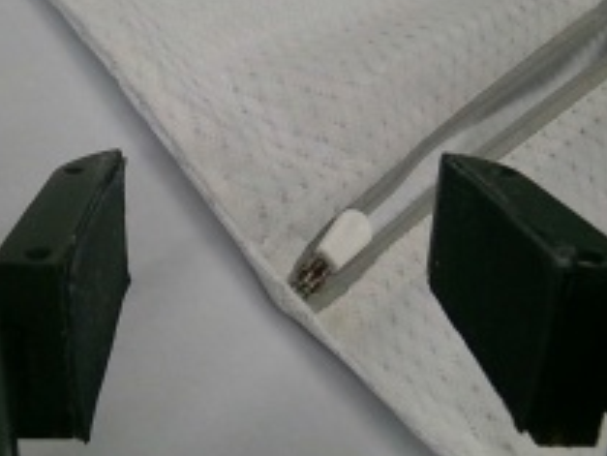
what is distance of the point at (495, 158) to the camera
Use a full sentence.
The camera sees the point at (495, 158) at a depth of 20.8 centimetres.

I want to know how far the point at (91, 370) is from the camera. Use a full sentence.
The point at (91, 370) sits 8.2 centimetres from the camera.

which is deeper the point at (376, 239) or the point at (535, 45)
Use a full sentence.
For the point at (376, 239) versus the point at (535, 45), the deeper object is the point at (535, 45).

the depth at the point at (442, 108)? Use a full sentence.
The photo places the point at (442, 108) at a depth of 20.2 centimetres.

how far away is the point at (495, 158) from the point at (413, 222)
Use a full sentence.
Measured point to point, the point at (413, 222) and the point at (495, 158) are 4.3 centimetres apart.

